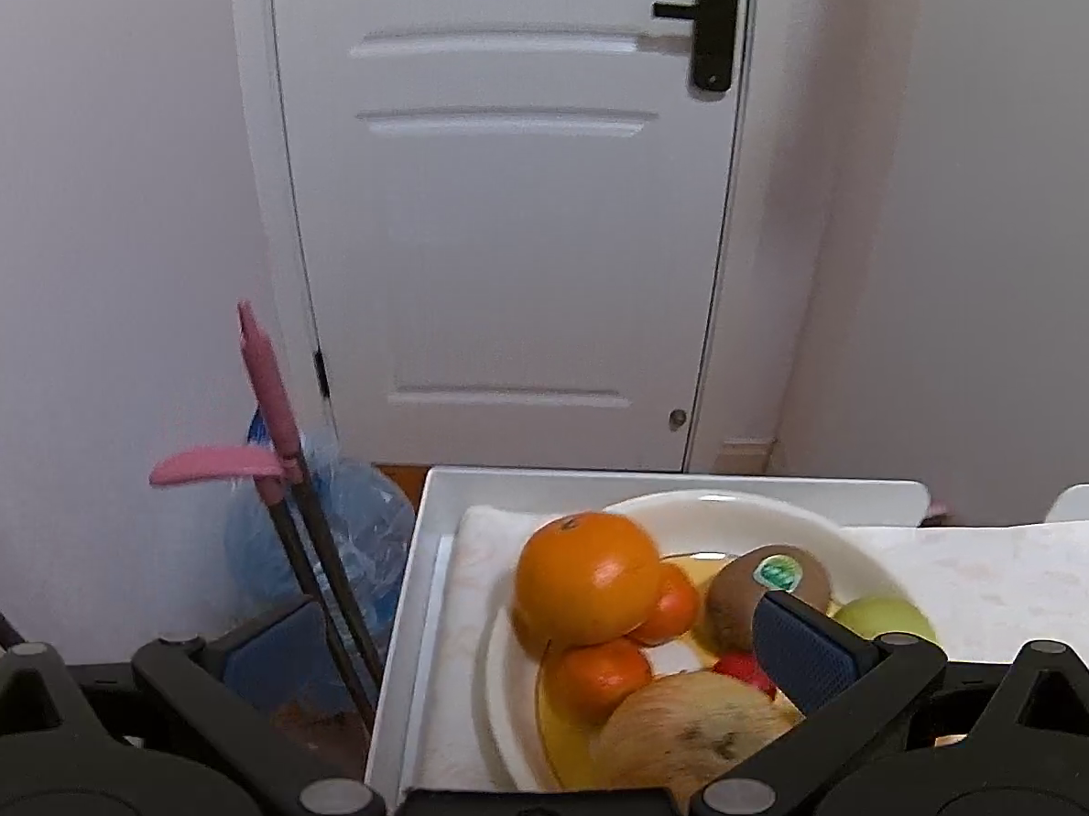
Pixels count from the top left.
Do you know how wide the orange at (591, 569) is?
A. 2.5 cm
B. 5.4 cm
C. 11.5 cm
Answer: B.
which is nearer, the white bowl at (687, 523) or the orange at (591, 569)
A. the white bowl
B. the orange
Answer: B.
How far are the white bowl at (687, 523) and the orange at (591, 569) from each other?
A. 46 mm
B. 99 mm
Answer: B.
